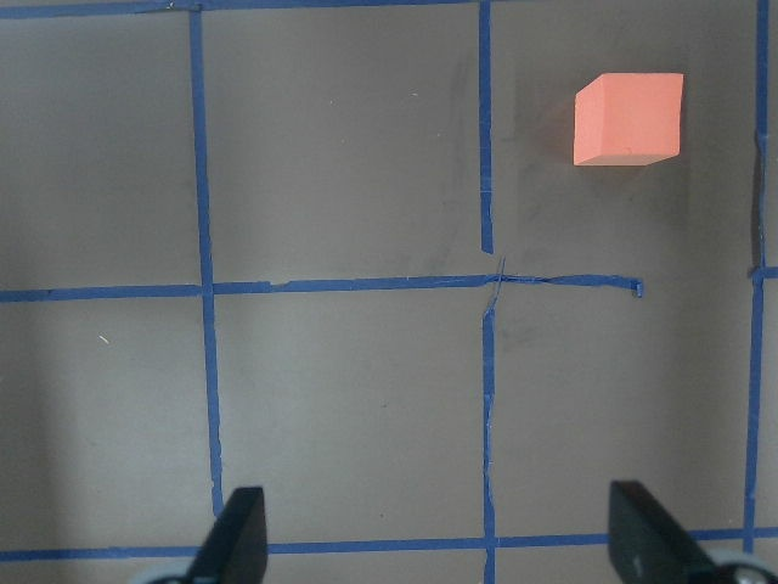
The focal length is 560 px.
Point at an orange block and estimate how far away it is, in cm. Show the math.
Position in the image: (626, 117)
Endpoints: (574, 119), (680, 119)
Size in the image = 680 - 574 = 106 px
Real size ≈ 8.1 cm
Distance from the camera = focal length * real size / size in the image = 560 * 8.1 / 106 = 42.8 cm
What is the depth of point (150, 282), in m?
0.486
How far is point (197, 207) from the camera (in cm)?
48.1
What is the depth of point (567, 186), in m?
0.481
